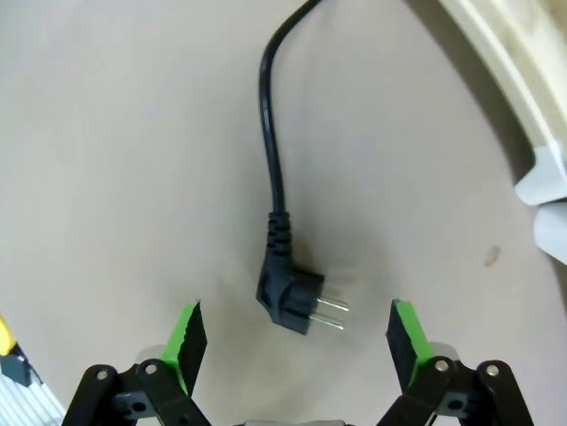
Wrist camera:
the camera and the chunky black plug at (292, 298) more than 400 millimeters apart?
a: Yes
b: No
b
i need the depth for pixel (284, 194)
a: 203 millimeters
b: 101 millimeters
a
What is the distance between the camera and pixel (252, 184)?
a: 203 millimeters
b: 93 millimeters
a
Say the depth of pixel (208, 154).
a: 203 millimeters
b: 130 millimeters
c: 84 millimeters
a
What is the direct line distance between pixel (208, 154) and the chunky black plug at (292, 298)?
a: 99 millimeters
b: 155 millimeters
a
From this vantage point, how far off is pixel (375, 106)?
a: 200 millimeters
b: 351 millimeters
a
